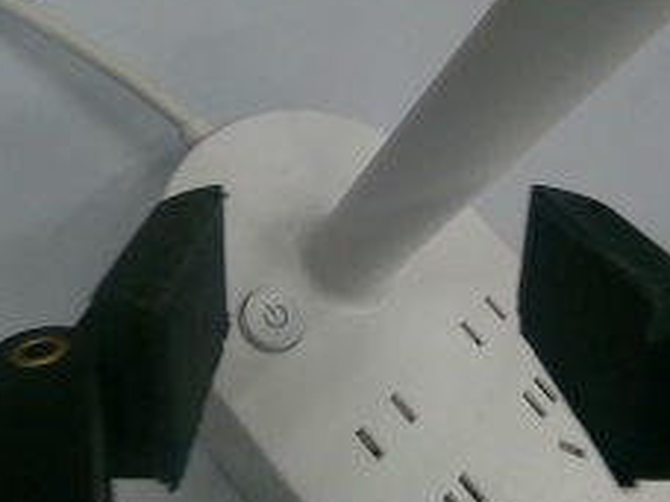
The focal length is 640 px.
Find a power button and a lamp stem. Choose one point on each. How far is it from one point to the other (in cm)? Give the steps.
Power button: pixel (274, 321), depth ≈ 15.1 cm
Lamp stem: pixel (430, 151), depth ≈ 12.0 cm
Difference across the image ≈ 5.0 cm
Depth difference = 15.1 - 12.0 = 3.1 cm
Total distance = √(difference across the image² + depth difference²) = √(5.0² + 3.1²) = 5.9 cm
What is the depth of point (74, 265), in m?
0.17
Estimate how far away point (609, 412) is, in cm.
7.9
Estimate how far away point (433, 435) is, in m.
0.15
